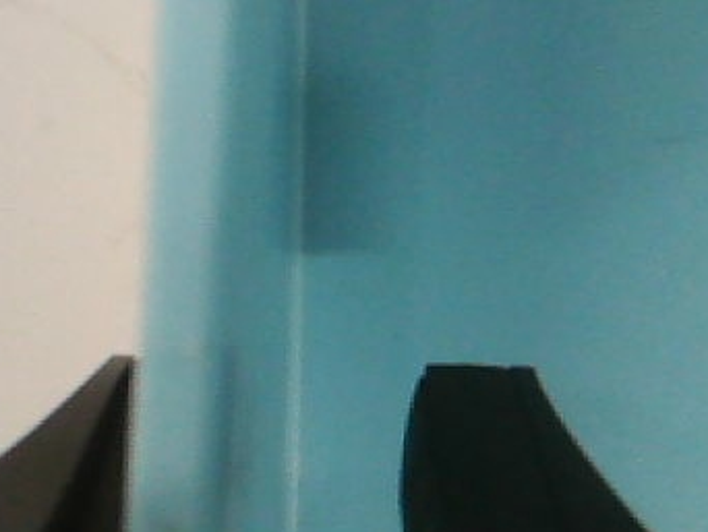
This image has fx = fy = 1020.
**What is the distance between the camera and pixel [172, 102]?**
191 mm

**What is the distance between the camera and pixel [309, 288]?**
194 mm

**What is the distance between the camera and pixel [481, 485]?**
95 mm

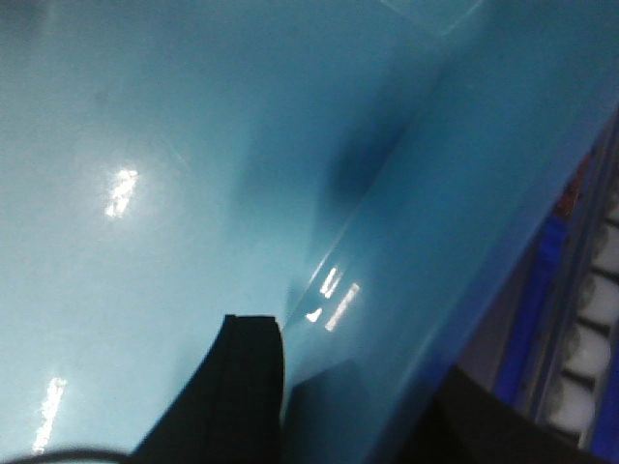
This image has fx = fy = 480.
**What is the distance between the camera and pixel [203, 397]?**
78 mm

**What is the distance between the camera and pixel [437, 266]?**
89 mm

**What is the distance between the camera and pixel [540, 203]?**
73 mm

